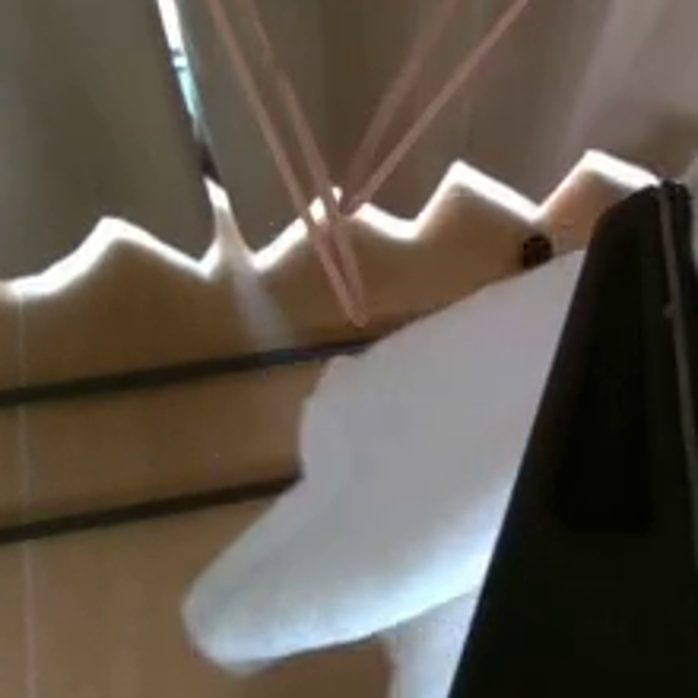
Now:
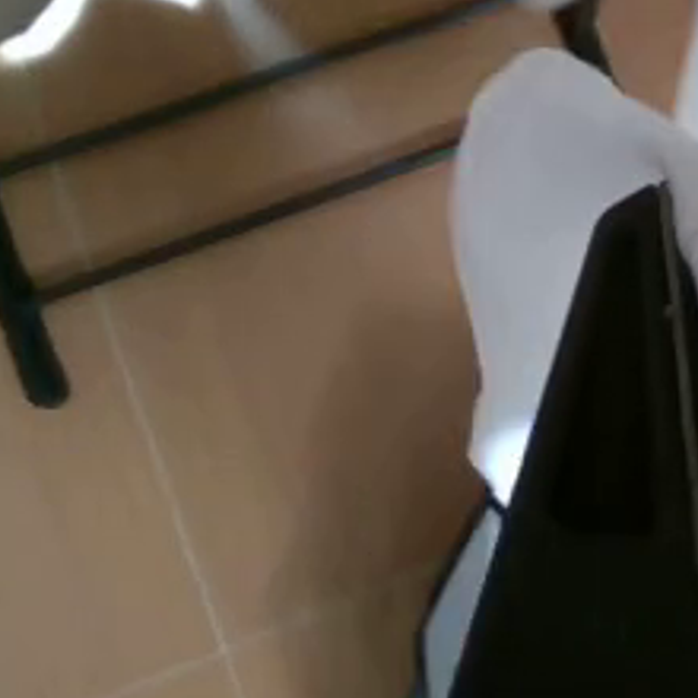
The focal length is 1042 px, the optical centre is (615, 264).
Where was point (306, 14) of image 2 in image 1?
[309, 307]
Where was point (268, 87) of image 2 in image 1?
[258, 369]
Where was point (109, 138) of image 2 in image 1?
[87, 391]
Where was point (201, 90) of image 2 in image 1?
[190, 361]
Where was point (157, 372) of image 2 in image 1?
[64, 643]
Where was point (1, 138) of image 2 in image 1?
out of view
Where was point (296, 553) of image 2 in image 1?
out of view
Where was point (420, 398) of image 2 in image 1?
out of view
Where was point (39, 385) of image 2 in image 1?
out of view
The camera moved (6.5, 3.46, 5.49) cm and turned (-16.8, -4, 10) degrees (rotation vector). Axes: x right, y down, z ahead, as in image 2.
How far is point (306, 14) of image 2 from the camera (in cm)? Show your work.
Match in image 1: (309, 307)
Lens distortion: small
Without the rotation = (309, 307) rotated by (16.8, 4, -10) degrees = (366, 47)
Parallax in x = 366 - 306 = 60 px
Pixels from centre = 366 - 615 = -249 px
Depth = (focal length * move right - pixels from centre * move ahead) / parallax = (1042 * 6.5 - (-249) * 5.49) / 60 = (6773 - (-1367.01)) / 60 = 8140.01 / 60 = 135.7 cm
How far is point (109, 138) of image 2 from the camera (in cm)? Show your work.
Match in image 1: (87, 391)
Lens distortion: small
Without the rotation = (87, 391) rotated by (16.8, 4, -10) degrees = (180, 167)
Parallax in x = 180 - 109 = 71 px
Pixels from centre = 180 - 615 = -435 px
Depth = (focal length * move right - pixels from centre * move ahead) / parallax = (1042 * 6.5 - (-435) * 5.49) / 71 = (6773 - (-2388.15)) / 71 = 9161.15 / 71 = 129.0 cm
